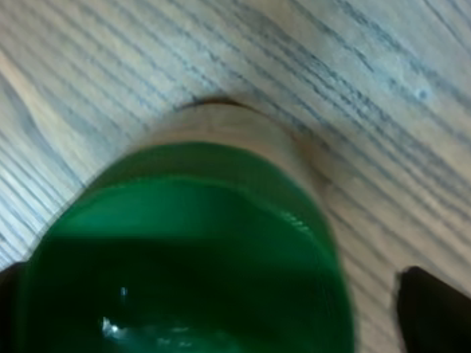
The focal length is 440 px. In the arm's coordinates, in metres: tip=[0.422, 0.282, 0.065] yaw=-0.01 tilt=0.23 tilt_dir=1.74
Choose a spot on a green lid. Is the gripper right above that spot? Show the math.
Green lid: at (181, 275)
Spot straight below the gripper: (220, 286)
Gap right in the image ≈ -0.005 m
Gap up in the image ≈ 0.015 m
Image right, in the arm's axes = (cos(yaw), sin(yaw)) = (cos(-0.01), sin(-0.01)) = (1.000, -0.010)
Image up, in the arm's axes = (-sin(yaw), cos(yaw)) = (0.010, 1.000)
Move = gap right × image right + gap up × image up = -0.005 × (1.000, -0.010) + 0.015 × (0.010, 1.000) = (-0.005, 0.015) m
New position = tip + move = (0.422, 0.282) + (-0.005, 0.015) = (0.417, 0.297) m
Distance to move = √((-0.005)² + 0.015²) = 0.016 m
Lined up (within 0.02 m)? 0.016 < 0.02, so yes
